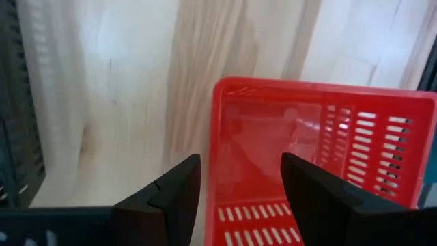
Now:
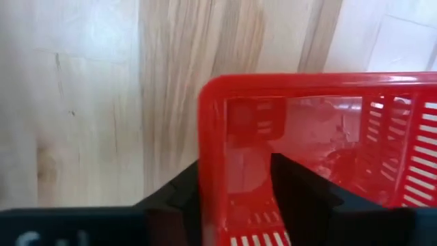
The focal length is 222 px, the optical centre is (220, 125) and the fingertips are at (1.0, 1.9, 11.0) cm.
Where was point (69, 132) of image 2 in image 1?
[110, 117]
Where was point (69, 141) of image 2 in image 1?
[109, 124]
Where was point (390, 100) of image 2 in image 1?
[338, 109]
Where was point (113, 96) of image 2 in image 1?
[147, 93]
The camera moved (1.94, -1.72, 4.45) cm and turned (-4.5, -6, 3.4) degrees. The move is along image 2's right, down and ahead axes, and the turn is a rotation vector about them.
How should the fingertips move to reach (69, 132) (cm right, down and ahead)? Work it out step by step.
Same point in image 1: (110, 117)
Lens distortion: small
With the camera's turn undone = (110, 117) rotated by (4.5, 6, -3.4) degrees = (136, 106)
Parallax in x = 136 - 69 = 67 px
Pixels from centre = 136 - 220 = -84 px
Depth = (focal length · move right - pixels from centre · move ahead) / parallax = (222 · 1.94 - (-84) · 4.45) / 67 = (430.68 - (-373.8)) / 67 = 804.48 / 67 = 12.0 cm
Right of the camera = (x - centre x) · depth / focal length = (69 - 220) · 12.0 / 222 = -8.2 cm
Down from the camera = (y - centre y) · depth / focal length = (132 - 125) · 12.0 / 222 = 0.4 cm
Offset = (right, down, depth) - fingertips = (-8.2, 0.4, 12.0) - (1.0, 1.9, 11.0) = (-9.2, -1.5, 1.0) cm
Is that point where the fingertips would close? no
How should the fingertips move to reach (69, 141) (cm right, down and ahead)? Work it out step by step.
Same point in image 1: (109, 124)
Lens distortion: small
With the camera's turn undone = (109, 124) rotated by (4.5, 6, -3.4) degrees = (136, 113)
Parallax in x = 136 - 69 = 67 px
Pixels from centre = 136 - 220 = -84 px
Depth = (focal length · move right - pixels from centre · move ahead) / parallax = (222 · 1.94 - (-84) · 4.45) / 67 = (430.68 - (-373.8)) / 67 = 804.48 / 67 = 12.0 cm
Right of the camera = (x - centre x) · depth / focal length = (69 - 220) · 12.0 / 222 = -8.2 cm
Down from the camera = (y - centre y) · depth / focal length = (141 - 125) · 12.0 / 222 = 0.9 cm
Offset = (right, down, depth) - fingertips = (-8.2, 0.9, 12.0) - (1.0, 1.9, 11.0) = (-9.2, -1.0, 1.0) cm
Is that point where the fingertips would close? no
